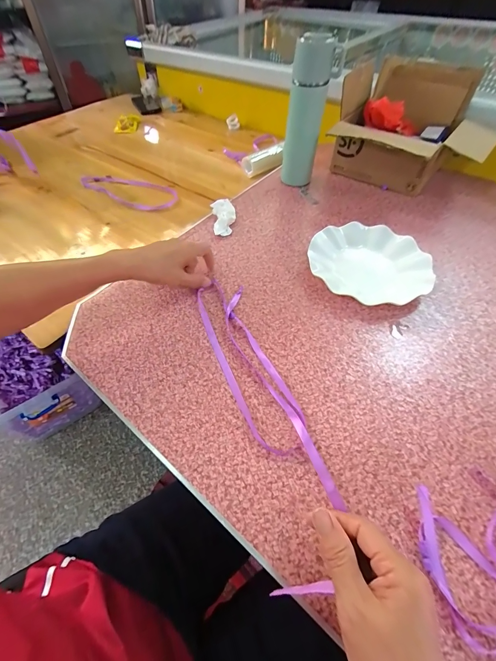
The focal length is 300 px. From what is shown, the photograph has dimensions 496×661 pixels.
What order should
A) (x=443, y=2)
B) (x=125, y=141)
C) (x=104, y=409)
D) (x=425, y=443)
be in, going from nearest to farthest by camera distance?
(x=425, y=443) → (x=125, y=141) → (x=104, y=409) → (x=443, y=2)

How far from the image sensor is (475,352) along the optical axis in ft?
1.393

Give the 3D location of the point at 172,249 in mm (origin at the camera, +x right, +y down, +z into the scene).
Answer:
(-111, -117, 413)

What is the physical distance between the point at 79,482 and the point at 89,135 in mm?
1118

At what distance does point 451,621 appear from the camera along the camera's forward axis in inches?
10.64

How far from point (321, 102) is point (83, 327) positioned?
1.860ft

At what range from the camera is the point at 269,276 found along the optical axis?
1.627ft

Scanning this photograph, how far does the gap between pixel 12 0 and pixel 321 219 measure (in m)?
2.176

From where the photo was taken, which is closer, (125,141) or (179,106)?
(125,141)

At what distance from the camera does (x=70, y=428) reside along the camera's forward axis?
1.048 metres

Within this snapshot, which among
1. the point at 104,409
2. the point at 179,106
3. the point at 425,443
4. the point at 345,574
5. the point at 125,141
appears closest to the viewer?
the point at 345,574

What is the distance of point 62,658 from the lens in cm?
23.1

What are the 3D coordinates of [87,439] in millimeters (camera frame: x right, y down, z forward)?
(-573, 379, 1029)

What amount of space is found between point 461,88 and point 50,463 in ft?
4.751

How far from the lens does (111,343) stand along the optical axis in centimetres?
41.1

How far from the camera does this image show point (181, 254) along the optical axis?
0.423 meters

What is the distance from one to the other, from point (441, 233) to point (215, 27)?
122.3cm

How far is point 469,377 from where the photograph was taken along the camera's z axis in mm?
402

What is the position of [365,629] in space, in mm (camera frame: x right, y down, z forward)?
(74, 193, 213)

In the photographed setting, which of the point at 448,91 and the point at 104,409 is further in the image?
the point at 104,409

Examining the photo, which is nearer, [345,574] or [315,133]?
[345,574]

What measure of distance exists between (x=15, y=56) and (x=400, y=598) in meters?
2.637

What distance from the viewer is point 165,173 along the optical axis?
2.614ft
